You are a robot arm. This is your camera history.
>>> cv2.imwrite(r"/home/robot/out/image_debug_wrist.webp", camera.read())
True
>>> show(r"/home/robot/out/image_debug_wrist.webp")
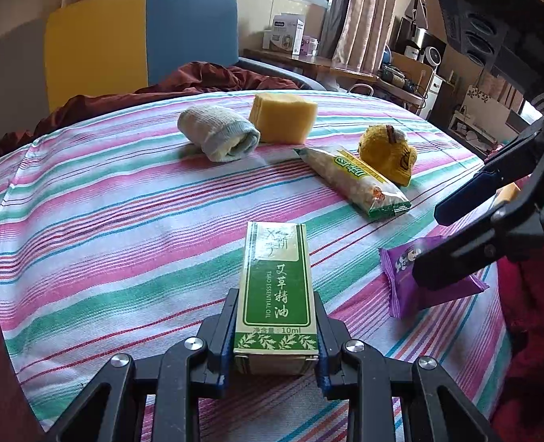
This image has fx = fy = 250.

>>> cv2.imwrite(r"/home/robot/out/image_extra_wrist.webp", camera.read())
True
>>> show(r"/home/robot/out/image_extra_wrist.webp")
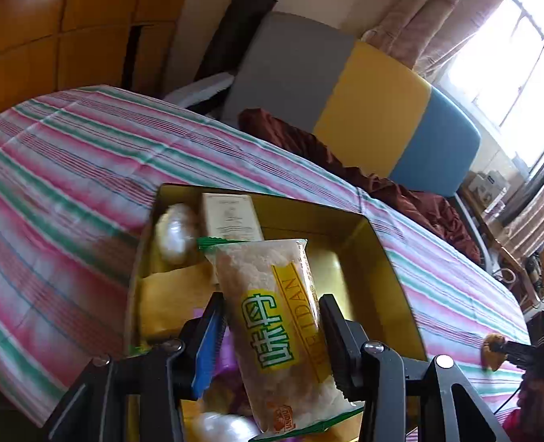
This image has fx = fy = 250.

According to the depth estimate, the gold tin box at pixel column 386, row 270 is 28.0 cm from the camera.
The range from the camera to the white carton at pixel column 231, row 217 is 24.2 cm.
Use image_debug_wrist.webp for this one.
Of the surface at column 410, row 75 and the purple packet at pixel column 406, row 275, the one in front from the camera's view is the purple packet at pixel column 406, row 275.
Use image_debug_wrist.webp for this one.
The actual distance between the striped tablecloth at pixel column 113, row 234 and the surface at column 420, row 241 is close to 19.6 cm.
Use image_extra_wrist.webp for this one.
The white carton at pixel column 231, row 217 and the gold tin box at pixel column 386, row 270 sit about 19.9 cm from each other.
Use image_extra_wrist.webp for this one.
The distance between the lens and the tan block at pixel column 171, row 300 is 18.0 cm.
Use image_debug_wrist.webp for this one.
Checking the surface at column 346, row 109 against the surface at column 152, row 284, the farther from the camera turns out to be the surface at column 346, row 109.
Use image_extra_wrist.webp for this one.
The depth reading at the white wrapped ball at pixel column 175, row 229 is 21.9 cm.
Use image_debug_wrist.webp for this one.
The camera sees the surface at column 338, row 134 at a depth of 32.6 cm.
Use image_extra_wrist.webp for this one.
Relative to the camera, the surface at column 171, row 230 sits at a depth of 21.5 cm.
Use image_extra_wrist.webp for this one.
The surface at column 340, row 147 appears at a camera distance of 94.7 cm.
